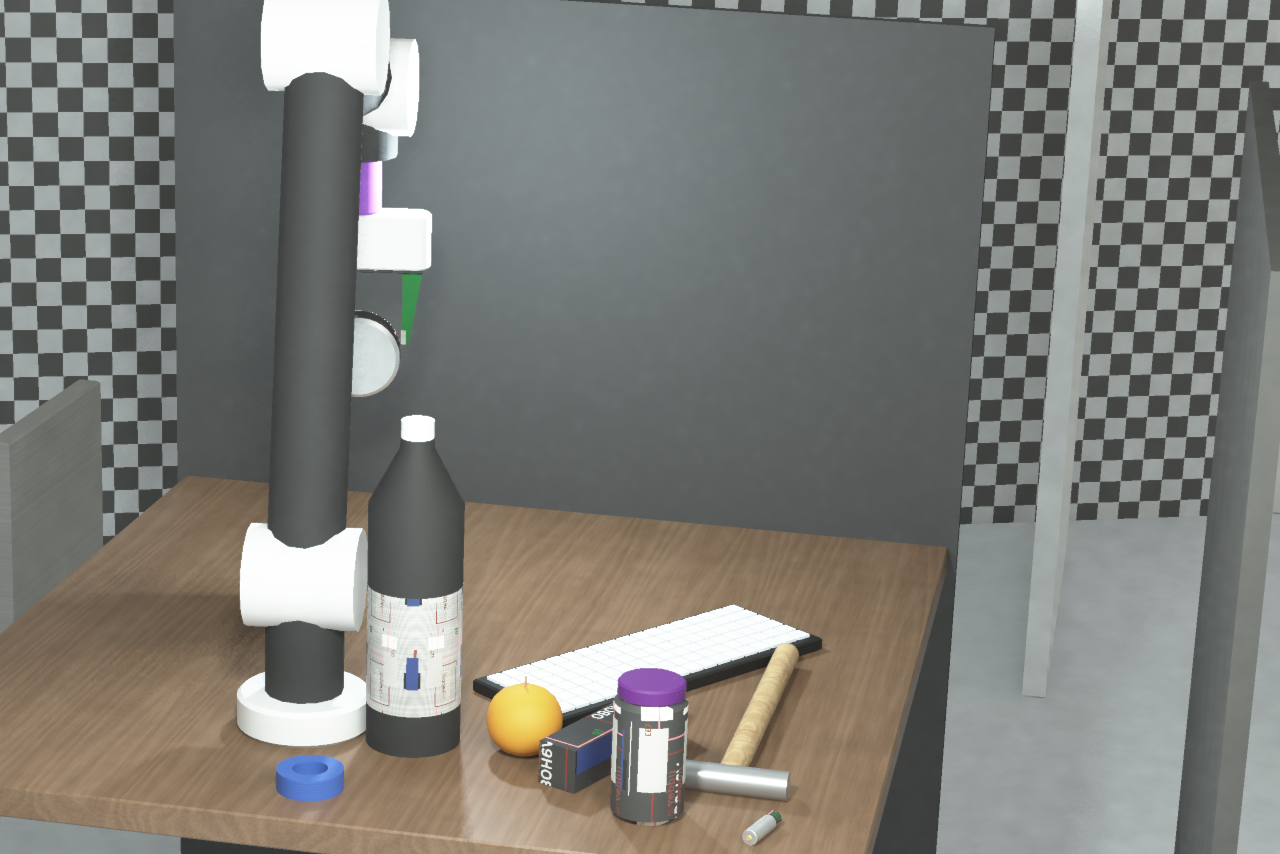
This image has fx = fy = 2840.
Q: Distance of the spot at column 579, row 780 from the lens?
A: 2.55 metres
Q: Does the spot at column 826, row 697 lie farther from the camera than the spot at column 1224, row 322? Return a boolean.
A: False
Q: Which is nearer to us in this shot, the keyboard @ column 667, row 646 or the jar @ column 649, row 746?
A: The jar
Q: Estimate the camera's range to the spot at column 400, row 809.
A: 2.50 metres
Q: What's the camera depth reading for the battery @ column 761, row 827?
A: 2.47 metres
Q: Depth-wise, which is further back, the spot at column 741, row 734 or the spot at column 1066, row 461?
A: The spot at column 1066, row 461
